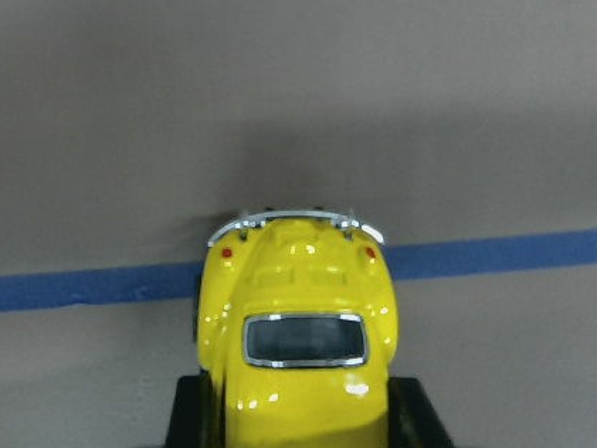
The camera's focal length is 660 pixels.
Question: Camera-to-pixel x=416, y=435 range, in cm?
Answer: 12.8 cm

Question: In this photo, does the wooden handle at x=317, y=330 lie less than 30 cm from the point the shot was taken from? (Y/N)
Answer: Not in view

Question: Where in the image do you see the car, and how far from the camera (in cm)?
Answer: x=298, y=370, 13.9 cm

